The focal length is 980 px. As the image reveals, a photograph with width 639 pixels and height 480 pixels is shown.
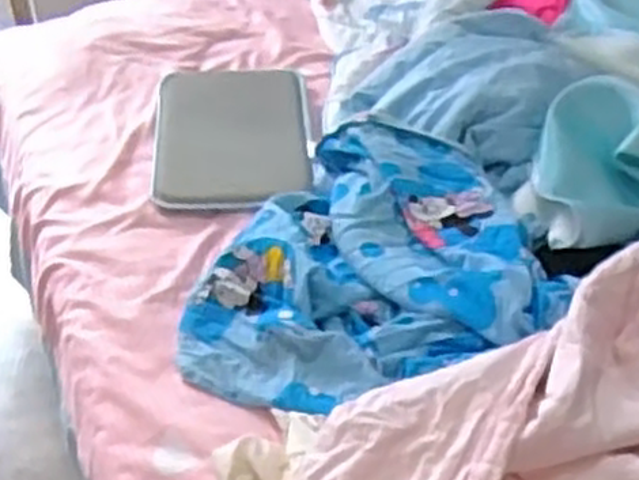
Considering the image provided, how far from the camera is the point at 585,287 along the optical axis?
1.053 meters

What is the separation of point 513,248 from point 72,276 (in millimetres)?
599

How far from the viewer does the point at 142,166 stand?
1513 mm

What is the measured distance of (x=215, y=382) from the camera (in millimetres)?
1142

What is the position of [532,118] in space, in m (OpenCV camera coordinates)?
(0.306, -0.174, 1.410)

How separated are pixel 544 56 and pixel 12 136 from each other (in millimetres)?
916

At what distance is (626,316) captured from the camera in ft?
3.515

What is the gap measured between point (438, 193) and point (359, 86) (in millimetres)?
359

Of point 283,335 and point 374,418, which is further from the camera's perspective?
point 283,335

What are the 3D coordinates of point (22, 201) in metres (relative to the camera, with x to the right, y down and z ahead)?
(-0.469, -0.059, 1.588)

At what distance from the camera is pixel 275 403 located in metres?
1.094

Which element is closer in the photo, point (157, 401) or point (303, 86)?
point (157, 401)

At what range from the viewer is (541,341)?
1.005 m

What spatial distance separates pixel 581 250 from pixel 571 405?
346mm

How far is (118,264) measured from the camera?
4.417 ft

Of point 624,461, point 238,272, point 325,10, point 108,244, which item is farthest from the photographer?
point 325,10

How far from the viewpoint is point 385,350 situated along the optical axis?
3.577ft

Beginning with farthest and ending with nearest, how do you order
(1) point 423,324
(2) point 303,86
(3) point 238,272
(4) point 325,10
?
1. (4) point 325,10
2. (2) point 303,86
3. (3) point 238,272
4. (1) point 423,324

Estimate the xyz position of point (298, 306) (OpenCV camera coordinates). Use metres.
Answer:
(-0.025, 0.080, 1.177)

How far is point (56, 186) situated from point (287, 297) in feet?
1.698

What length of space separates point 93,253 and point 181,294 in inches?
6.77

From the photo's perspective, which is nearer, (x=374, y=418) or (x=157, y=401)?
(x=374, y=418)

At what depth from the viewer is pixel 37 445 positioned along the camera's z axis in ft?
5.780
